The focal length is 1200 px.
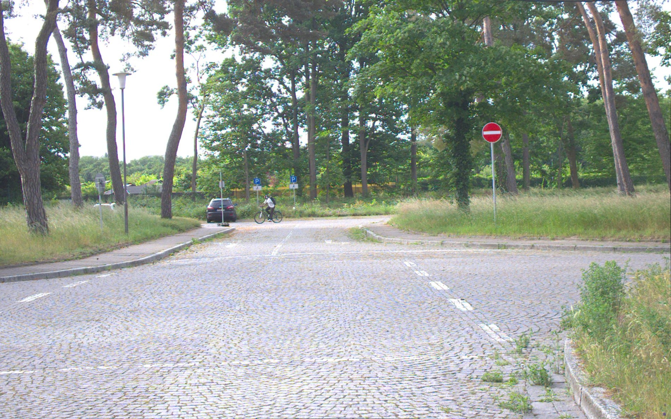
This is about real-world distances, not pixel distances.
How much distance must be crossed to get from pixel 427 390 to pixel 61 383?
3.06 meters

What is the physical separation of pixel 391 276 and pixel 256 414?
42.0ft

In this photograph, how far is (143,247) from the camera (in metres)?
35.2

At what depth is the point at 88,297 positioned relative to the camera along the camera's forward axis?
59.4ft

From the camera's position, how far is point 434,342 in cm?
1173

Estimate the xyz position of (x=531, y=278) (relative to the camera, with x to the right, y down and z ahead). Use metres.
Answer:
(3.18, 1.18, 19.26)

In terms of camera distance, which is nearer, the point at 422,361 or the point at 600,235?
the point at 422,361

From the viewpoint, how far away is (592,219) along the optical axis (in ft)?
104

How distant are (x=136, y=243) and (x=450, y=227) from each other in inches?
387

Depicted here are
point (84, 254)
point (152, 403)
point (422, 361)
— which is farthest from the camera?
point (84, 254)

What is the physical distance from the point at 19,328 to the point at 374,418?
24.6ft

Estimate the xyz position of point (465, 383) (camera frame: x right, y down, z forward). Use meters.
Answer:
(1.05, 1.41, 9.50)

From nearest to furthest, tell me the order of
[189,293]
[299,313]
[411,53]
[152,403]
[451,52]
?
[152,403], [299,313], [189,293], [451,52], [411,53]

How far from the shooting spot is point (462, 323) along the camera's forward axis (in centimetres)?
1341

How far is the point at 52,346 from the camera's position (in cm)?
1233

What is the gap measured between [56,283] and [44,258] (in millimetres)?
6373

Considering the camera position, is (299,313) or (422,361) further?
(299,313)

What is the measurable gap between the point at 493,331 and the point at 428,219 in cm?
3201

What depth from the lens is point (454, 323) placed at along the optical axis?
44.0 ft

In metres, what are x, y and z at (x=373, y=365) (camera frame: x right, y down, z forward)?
(0.35, 1.38, 10.34)

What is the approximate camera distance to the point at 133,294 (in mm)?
18309

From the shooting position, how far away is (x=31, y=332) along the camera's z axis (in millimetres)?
13556

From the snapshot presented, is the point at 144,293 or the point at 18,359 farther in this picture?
the point at 144,293
